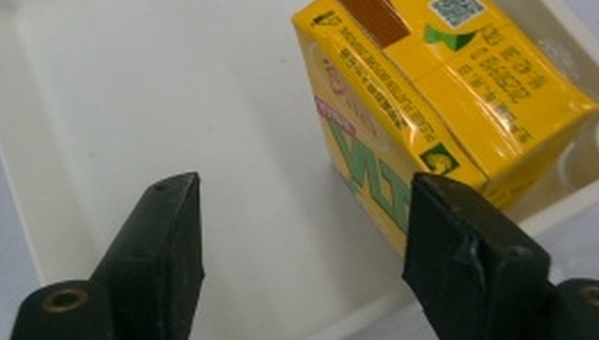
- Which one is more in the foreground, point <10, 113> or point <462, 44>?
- Point <462, 44>.
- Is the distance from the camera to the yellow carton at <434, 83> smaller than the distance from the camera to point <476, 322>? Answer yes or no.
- No.
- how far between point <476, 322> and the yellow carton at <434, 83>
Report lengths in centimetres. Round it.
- Approx. 6cm.
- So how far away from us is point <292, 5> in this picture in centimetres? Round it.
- Approx. 26cm.
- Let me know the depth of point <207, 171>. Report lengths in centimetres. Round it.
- Approx. 24cm.
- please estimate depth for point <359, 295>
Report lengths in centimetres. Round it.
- Approx. 20cm.
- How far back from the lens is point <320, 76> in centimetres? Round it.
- Approx. 14cm.
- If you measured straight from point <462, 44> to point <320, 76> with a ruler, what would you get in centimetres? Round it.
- Approx. 4cm.
